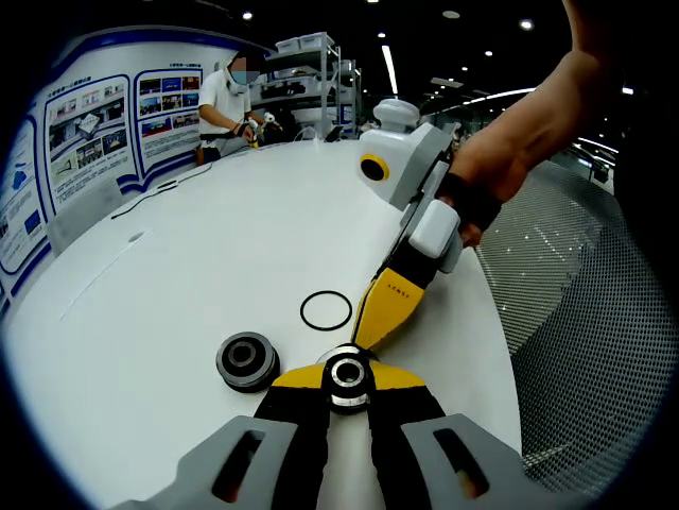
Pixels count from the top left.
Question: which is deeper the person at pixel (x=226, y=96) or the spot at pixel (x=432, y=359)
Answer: person at pixel (x=226, y=96)

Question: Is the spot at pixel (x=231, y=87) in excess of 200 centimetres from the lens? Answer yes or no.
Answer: No

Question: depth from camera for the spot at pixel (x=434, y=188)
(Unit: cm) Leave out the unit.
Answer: 13.4

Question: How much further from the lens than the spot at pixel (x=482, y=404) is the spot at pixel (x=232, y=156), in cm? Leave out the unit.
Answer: 103.8

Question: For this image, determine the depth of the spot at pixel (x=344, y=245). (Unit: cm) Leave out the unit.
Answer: 27.0

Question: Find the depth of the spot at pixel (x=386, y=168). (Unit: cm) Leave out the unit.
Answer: 16.8

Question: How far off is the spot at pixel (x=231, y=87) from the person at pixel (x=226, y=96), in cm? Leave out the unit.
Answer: 7.6

